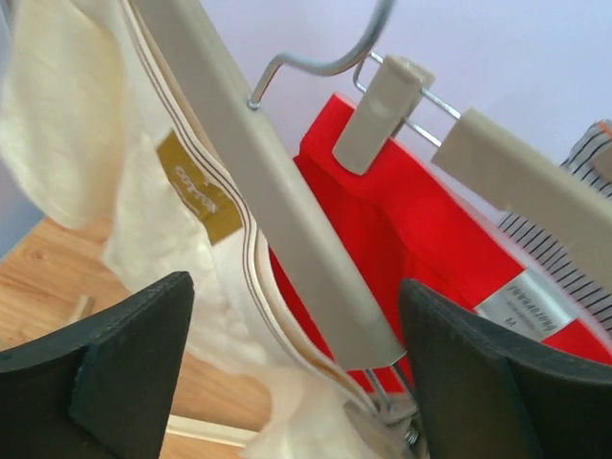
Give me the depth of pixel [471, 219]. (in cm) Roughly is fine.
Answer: Pixel [471, 219] sits about 20 centimetres away.
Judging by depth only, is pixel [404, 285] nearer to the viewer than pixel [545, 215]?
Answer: yes
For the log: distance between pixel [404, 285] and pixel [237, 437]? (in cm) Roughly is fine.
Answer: Looks like 43 centimetres.
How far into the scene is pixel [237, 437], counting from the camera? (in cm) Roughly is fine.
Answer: Looks like 49 centimetres.
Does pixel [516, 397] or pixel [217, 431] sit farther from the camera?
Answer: I think pixel [217, 431].
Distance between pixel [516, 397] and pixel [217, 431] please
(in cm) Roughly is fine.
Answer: About 49 centimetres.
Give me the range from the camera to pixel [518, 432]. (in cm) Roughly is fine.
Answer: Estimated at 7 centimetres.
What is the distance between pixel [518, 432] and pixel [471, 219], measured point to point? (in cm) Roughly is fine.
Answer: About 14 centimetres, straight-line.
